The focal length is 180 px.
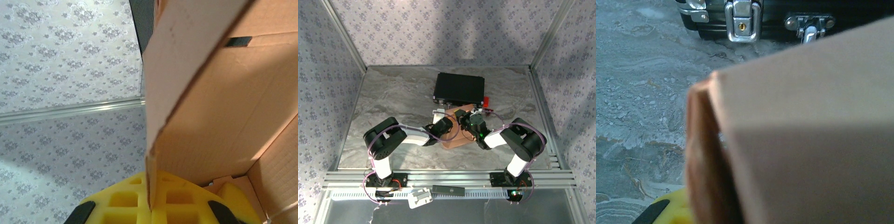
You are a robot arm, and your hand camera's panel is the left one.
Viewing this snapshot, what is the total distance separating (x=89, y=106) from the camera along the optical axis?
2.690ft

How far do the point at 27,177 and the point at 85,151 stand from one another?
22.2 cm

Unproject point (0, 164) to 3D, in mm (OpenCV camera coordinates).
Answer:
(-571, 198, 688)

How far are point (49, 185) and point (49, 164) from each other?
0.267 feet

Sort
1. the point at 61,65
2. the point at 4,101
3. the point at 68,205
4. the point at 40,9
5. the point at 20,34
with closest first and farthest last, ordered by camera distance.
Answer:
the point at 40,9, the point at 20,34, the point at 61,65, the point at 68,205, the point at 4,101

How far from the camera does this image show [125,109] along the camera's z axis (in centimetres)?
85.5

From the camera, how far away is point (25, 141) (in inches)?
29.08

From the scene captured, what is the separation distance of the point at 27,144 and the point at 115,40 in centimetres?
55.3

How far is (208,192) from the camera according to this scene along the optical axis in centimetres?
6.9

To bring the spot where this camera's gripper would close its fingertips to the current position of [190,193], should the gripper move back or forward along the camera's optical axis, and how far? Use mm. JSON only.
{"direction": "back", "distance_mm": 24}

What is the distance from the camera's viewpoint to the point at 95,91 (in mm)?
761

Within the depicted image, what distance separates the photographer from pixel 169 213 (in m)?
0.058

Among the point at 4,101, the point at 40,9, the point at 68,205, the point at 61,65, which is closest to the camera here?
the point at 40,9

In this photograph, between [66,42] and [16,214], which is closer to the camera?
[66,42]

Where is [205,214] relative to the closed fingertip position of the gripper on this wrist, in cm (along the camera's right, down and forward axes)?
(1.6, -0.4, -3.7)

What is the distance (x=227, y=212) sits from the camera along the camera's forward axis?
0.056 metres

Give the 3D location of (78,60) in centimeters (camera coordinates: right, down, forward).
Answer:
(-23.6, -16.9, 59.7)

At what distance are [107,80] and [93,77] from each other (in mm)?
57

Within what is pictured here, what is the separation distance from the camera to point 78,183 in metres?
0.681

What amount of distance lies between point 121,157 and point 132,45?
0.434 m

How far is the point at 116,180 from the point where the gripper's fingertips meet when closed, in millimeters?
661

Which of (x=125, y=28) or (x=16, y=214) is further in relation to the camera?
(x=16, y=214)

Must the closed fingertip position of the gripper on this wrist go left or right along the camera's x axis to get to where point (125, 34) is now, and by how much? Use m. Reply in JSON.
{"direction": "left", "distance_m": 0.075}

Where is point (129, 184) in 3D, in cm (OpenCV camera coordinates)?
(-0.8, 3.0, 7.6)

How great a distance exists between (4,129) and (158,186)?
913mm

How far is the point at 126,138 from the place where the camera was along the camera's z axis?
2.580 feet
